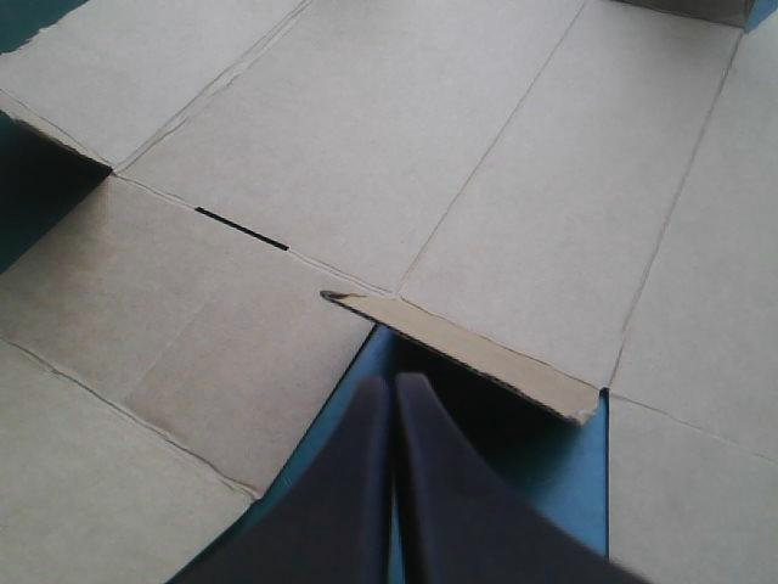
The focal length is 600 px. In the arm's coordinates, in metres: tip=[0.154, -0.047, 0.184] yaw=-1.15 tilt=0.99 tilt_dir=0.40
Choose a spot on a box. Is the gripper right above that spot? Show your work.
Box: pixel (426, 146)
Where the gripper would land: (385, 546)
Gap right in the image ≈ 0.029 m
Gap up in the image ≈ 0.208 m
Image right, in the arm's axes = (cos(yaw), sin(yaw)) = (cos(-1.15), sin(-1.15)) = (0.408, -0.913)
Image up, in the arm's axes = (-sin(yaw), cos(yaw)) = (0.913, 0.408)
Move = gap right · image right + gap up · image up = 0.029 · (0.408, -0.913) + 0.208 · (0.913, 0.408) = (0.202, 0.058) m
Target = tip + move = (0.154, -0.047) + (0.202, 0.058) = (0.356, 0.011) m
Length of the move = √(0.202² + 0.058²) = 0.210 m
Lined up (within 0.02 m)? 0.210 ≥ 0.02, so no
